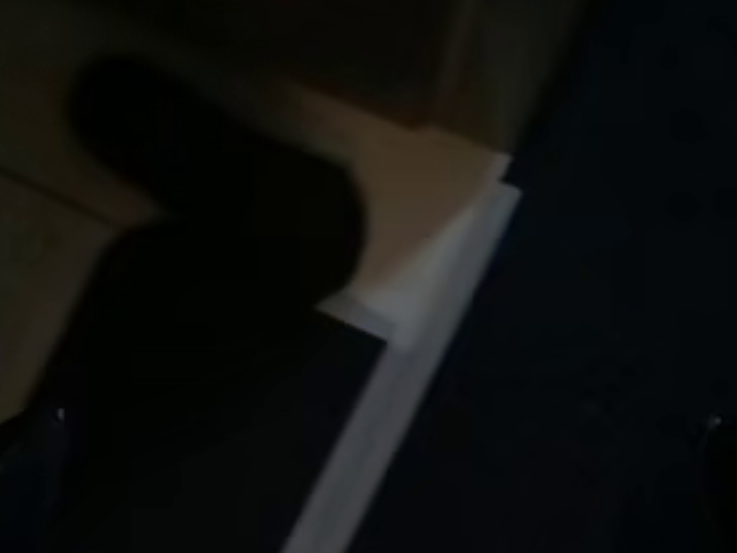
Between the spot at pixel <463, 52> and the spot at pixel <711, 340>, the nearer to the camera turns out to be the spot at pixel <463, 52>.
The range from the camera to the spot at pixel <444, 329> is 26.6 inches.
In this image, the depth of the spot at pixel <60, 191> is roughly 27.3 inches.
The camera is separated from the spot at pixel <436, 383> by 26.3 inches.
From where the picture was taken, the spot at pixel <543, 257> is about 27.1 inches away.
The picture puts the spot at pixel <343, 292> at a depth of 26.8 inches.
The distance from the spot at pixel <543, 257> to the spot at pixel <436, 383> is 4.1 inches.
